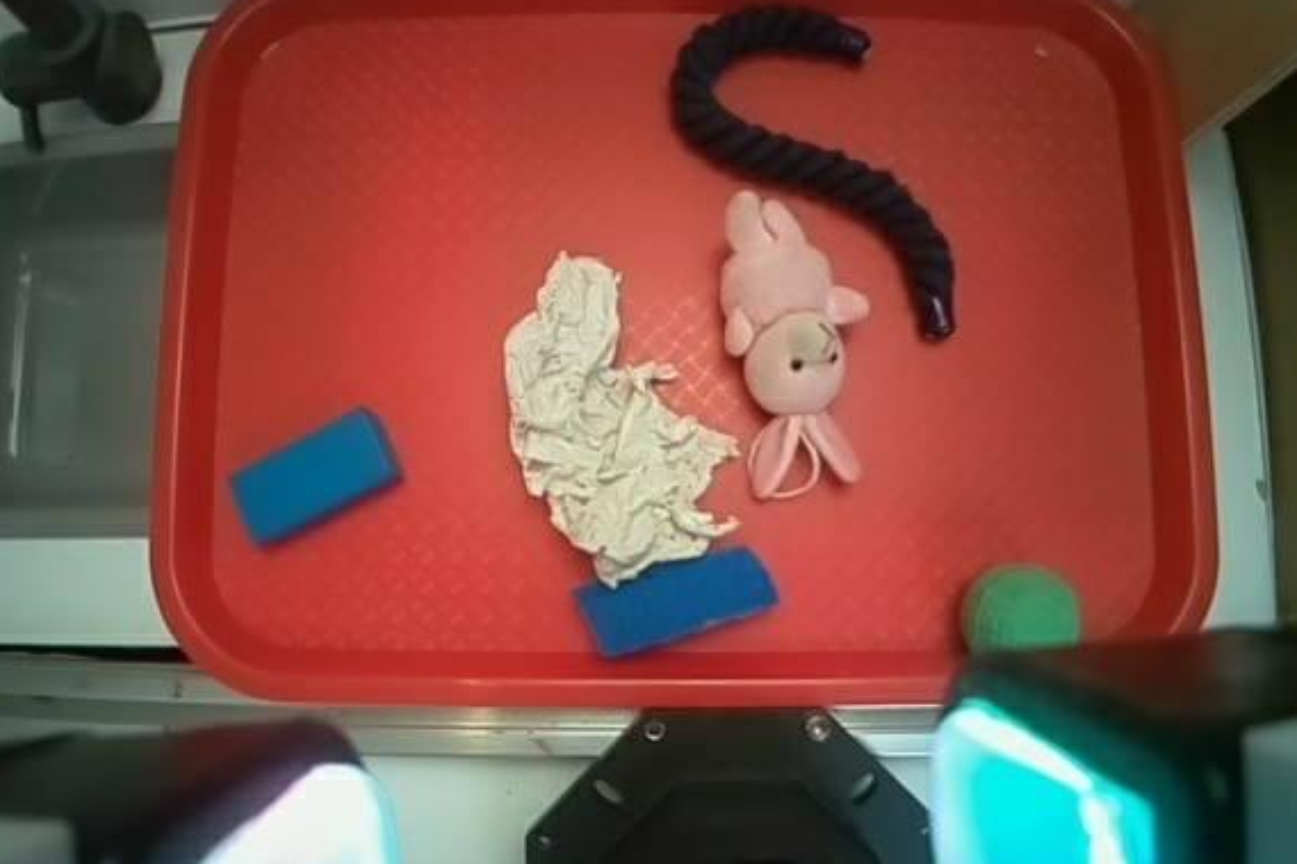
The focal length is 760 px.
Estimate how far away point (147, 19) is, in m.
0.32
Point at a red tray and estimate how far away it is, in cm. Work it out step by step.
Position in the image: (411, 128)
Opposite edges: (165, 330), (1197, 330)
Span in pixels = 1197 - 165 = 1032 px
True span ~ 41.9 cm
Distance = focal length * true span / span in pixels = 760 * 41.9 / 1032 = 30.9 cm
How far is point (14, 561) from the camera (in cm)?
30.4
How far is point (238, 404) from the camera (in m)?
0.30
